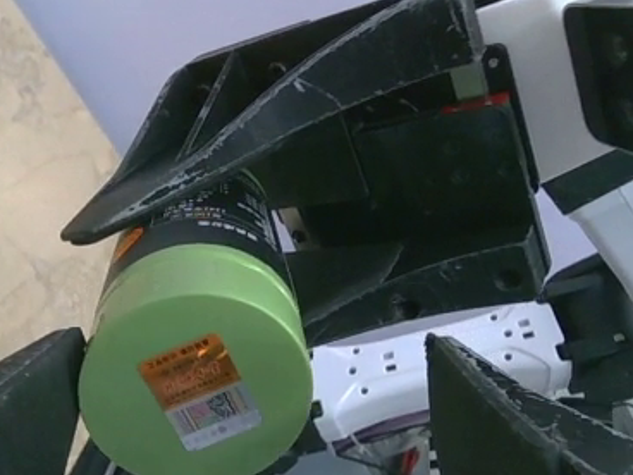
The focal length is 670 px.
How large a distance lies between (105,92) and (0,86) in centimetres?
16.6

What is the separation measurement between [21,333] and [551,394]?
39.7 centimetres

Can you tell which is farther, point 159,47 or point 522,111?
point 159,47

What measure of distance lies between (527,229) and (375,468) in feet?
2.803

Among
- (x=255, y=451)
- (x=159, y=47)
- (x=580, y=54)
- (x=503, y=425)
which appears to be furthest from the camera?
(x=159, y=47)

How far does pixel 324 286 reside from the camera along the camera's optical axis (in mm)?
215

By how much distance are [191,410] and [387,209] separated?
0.109 m

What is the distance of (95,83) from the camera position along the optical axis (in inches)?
28.89

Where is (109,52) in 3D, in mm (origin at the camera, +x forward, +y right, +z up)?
(719, -226, 201)

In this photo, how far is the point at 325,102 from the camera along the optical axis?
18.4 cm

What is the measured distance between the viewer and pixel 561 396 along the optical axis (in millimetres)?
507

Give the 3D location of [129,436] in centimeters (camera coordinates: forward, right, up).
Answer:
(14.1, -4.0, -4.2)

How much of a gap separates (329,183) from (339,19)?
58mm

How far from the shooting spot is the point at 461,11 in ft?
0.568

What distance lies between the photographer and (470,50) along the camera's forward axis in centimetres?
17.7

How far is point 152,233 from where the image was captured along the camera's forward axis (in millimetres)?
162

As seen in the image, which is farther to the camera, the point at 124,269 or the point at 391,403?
the point at 391,403

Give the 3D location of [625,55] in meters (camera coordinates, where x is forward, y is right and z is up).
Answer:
(0.171, 0.078, 0.046)

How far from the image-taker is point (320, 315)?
8.06 inches

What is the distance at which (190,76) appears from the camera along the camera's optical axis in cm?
21.9

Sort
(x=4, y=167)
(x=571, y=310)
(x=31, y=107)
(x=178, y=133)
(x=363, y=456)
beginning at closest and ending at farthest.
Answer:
(x=178, y=133) < (x=571, y=310) < (x=4, y=167) < (x=31, y=107) < (x=363, y=456)

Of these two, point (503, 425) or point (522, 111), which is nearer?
point (503, 425)

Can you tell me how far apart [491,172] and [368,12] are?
0.061 meters
